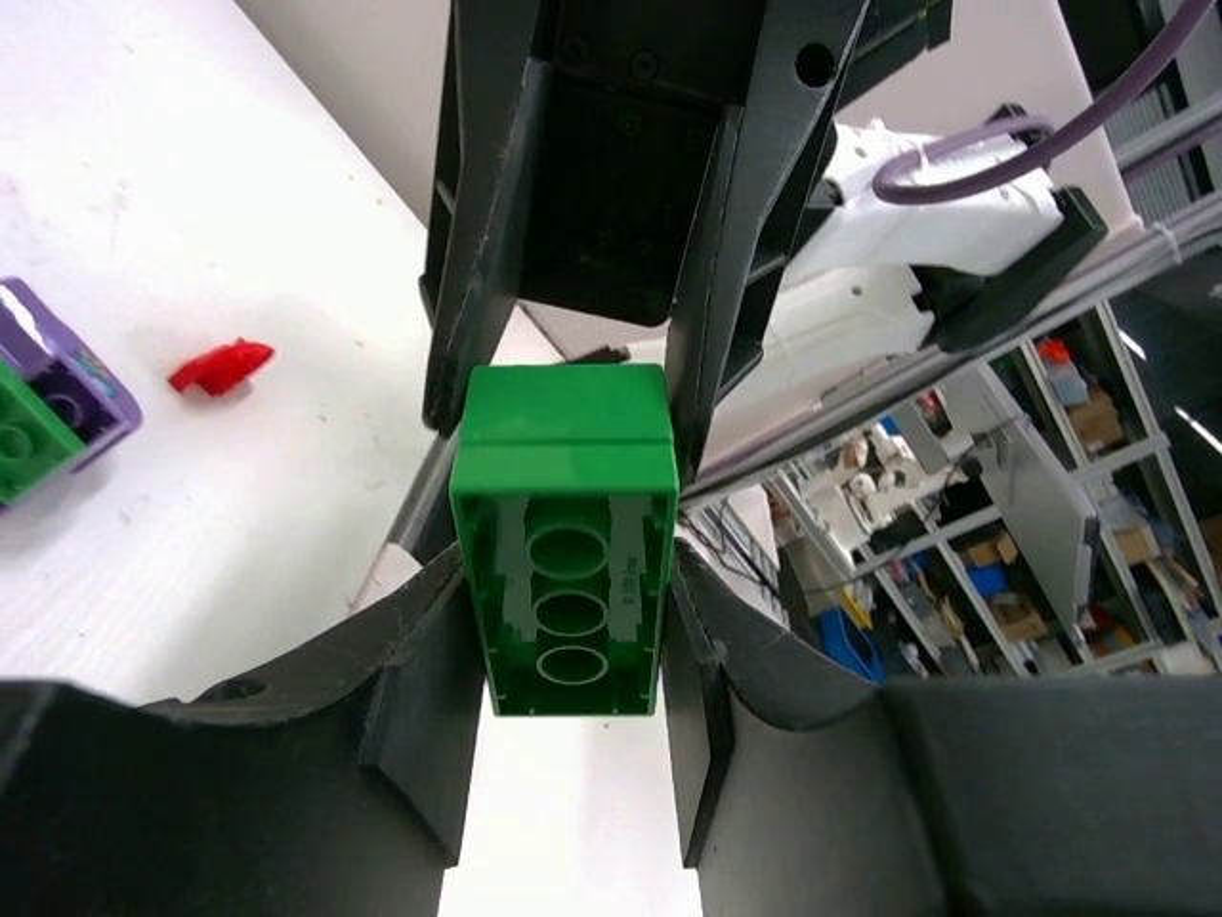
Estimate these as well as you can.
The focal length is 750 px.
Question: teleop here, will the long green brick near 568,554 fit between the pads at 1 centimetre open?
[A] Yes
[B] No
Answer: [B] No

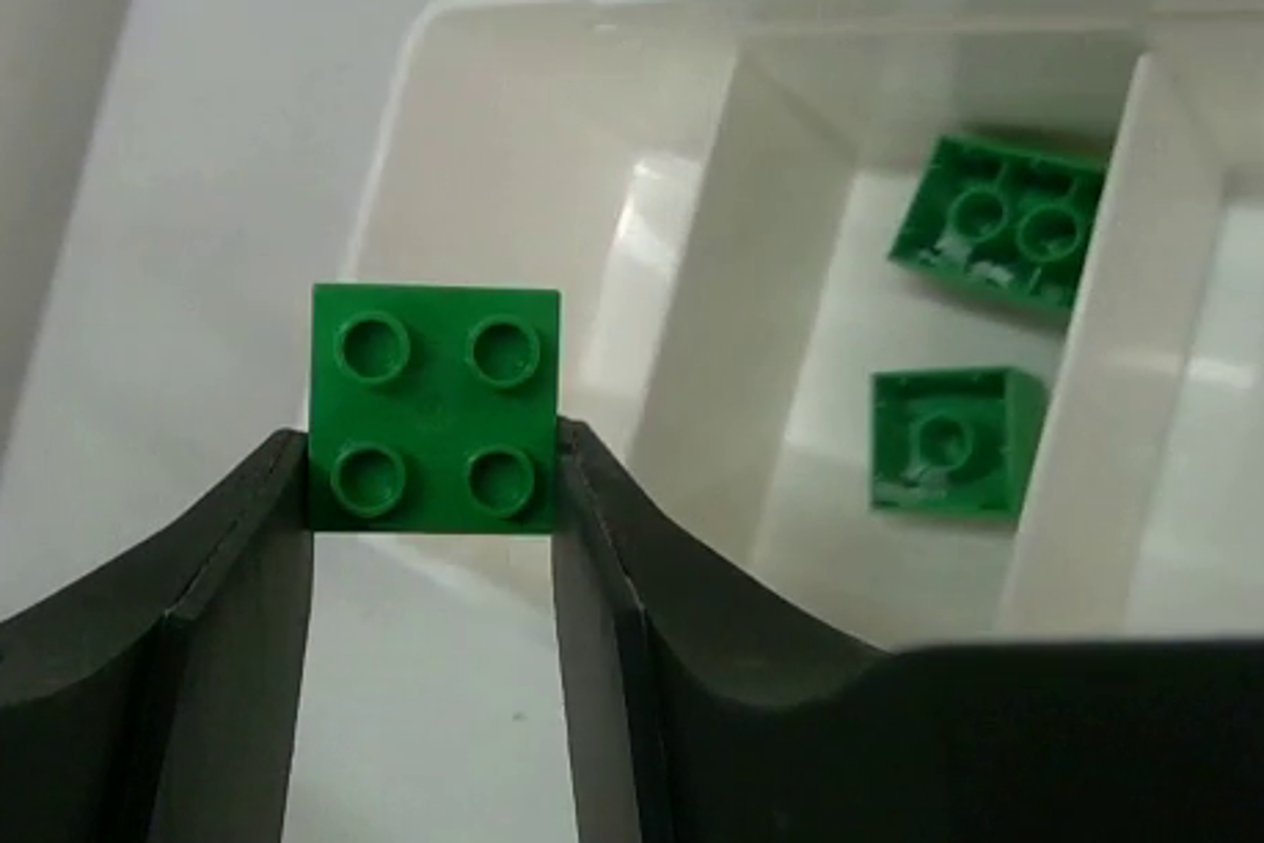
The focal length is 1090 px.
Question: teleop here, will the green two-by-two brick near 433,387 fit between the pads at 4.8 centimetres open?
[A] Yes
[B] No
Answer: [A] Yes

